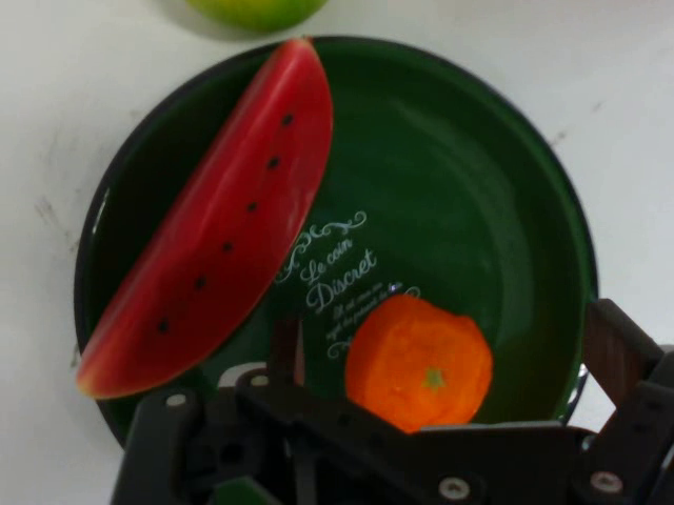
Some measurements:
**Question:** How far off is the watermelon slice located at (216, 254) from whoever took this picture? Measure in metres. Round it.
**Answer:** About 0.25 metres from the camera.

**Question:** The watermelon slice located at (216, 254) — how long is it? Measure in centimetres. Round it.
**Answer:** Estimated 14 centimetres.

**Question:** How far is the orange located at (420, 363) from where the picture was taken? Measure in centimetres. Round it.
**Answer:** Estimated at 25 centimetres.

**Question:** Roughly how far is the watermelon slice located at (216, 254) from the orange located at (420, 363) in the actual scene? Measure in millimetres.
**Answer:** Close to 90 millimetres.

